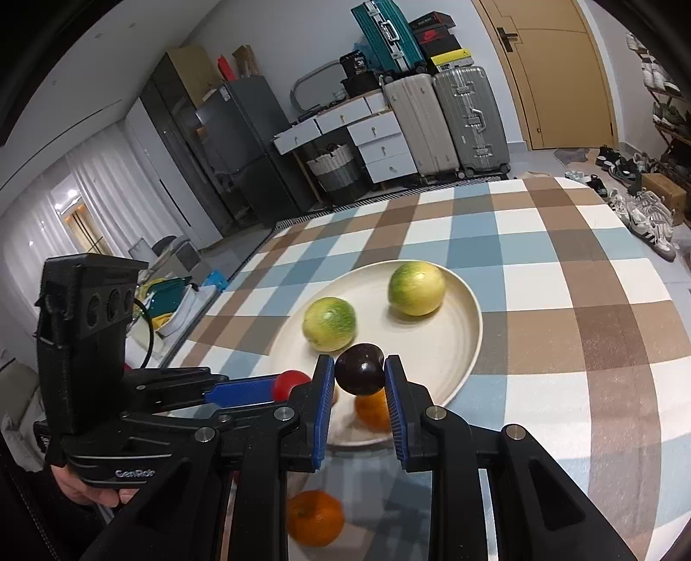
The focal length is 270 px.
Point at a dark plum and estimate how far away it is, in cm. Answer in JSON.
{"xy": [358, 373], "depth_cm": 11.4}
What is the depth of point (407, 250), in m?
0.344
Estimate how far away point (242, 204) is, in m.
2.573
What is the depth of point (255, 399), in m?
0.157
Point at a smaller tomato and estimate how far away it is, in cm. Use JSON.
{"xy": [291, 378], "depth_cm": 16.2}
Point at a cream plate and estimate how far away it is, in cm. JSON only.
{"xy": [437, 347], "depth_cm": 21.0}
